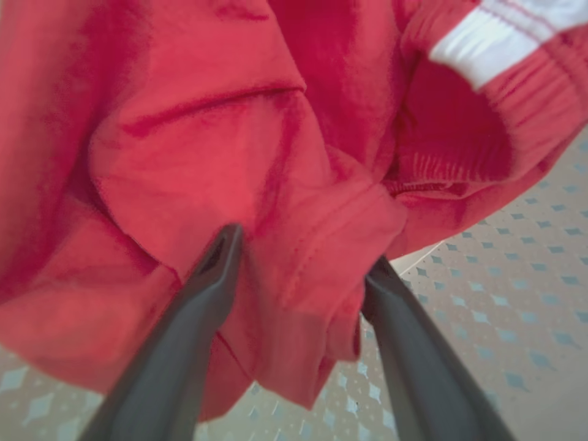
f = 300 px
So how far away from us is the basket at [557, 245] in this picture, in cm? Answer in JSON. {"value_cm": 15.1}
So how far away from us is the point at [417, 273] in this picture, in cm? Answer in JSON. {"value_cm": 19.4}
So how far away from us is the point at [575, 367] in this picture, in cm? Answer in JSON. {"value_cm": 11.3}
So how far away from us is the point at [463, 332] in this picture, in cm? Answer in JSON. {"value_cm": 15.5}
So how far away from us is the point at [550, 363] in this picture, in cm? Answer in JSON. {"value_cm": 12.0}
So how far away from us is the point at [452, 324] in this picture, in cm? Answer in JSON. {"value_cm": 16.2}
